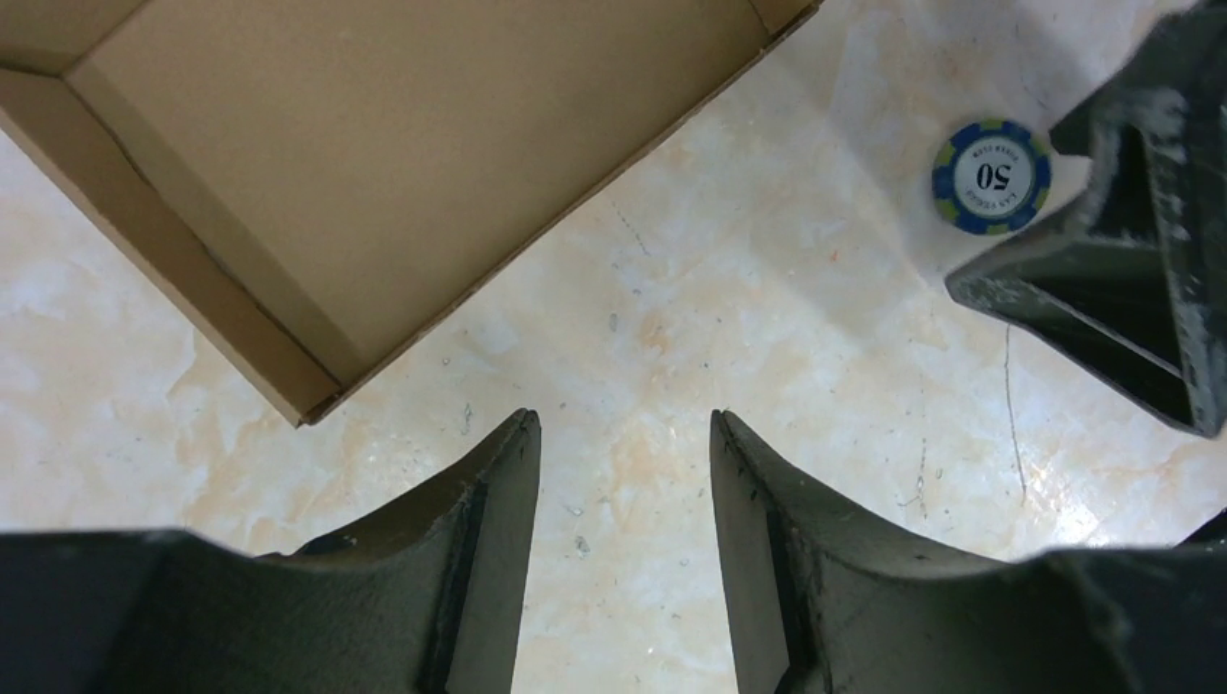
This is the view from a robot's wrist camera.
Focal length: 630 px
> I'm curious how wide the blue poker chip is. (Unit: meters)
0.042 m wide.
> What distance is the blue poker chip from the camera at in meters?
0.216 m, roughly.
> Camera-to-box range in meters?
About 0.201 m from the camera.
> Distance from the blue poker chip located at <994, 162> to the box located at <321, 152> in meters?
Just about 0.228 m.
